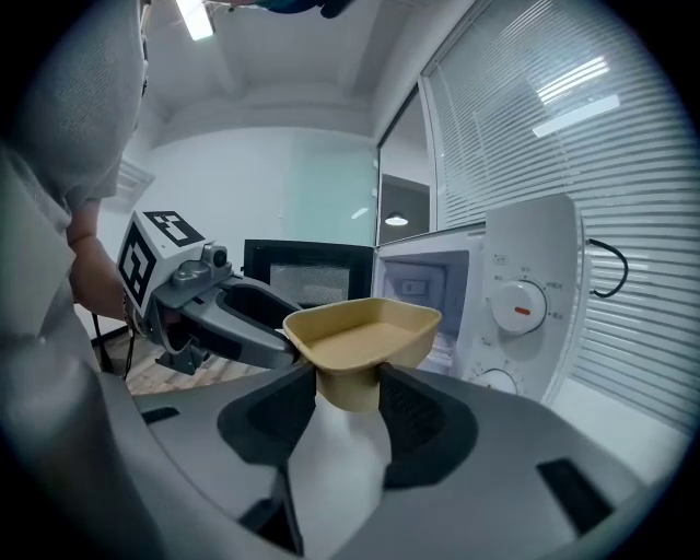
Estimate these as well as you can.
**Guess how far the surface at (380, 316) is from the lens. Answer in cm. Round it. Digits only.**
19

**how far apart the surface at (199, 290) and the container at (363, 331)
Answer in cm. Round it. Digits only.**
16

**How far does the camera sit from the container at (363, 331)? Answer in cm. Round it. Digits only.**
17

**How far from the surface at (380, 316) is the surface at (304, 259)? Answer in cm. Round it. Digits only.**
29

